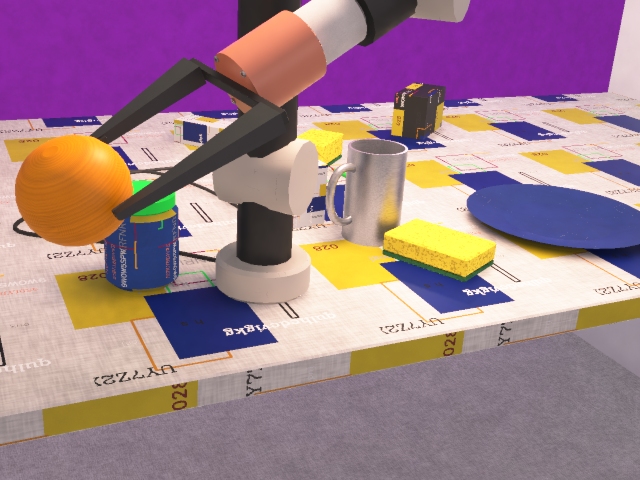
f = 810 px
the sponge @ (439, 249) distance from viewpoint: 90.1 centimeters
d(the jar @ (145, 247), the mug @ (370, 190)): 28.0 centimeters
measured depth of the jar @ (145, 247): 79.8 centimeters
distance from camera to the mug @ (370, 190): 94.3 centimeters
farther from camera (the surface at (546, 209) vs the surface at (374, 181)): The surface at (546, 209)
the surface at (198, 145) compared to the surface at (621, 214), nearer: The surface at (621, 214)
